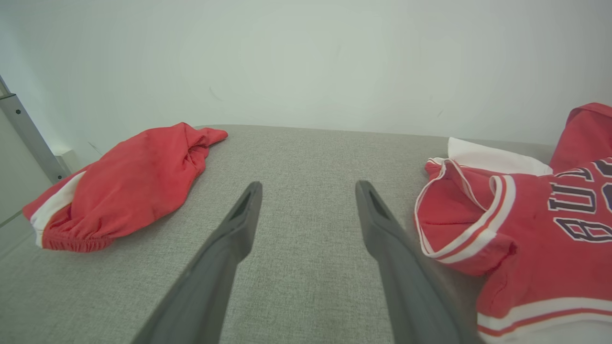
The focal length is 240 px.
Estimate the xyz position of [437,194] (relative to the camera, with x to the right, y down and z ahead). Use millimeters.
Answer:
(143, 33, 253)

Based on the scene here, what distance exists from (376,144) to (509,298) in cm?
27.1

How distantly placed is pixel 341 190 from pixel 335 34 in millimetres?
403

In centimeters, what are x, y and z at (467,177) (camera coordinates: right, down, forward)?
(17.6, 1.4, 25.2)

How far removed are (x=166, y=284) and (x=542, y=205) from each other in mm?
336

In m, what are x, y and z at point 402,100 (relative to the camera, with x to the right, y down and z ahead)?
(0.237, -0.158, 0.572)

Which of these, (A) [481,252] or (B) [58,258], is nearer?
(A) [481,252]

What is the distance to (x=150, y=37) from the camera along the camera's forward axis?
56.1cm

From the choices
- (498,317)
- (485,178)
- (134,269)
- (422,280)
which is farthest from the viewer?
(485,178)

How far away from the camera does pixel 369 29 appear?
1.658ft

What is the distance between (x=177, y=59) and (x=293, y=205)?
1.787 feet

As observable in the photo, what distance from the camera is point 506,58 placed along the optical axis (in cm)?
50.1

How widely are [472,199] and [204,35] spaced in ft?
2.03

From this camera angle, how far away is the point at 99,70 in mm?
615

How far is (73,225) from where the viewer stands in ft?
0.62

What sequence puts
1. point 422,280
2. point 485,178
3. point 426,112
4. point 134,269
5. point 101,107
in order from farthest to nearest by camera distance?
point 101,107, point 426,112, point 485,178, point 134,269, point 422,280

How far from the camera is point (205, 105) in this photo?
633 millimetres

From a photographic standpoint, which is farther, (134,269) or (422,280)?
(134,269)

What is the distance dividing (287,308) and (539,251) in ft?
0.68

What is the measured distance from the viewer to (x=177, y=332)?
0.166ft

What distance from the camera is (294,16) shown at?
50.8 centimetres

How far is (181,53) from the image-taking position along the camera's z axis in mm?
572

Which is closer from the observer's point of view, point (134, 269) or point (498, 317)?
point (498, 317)
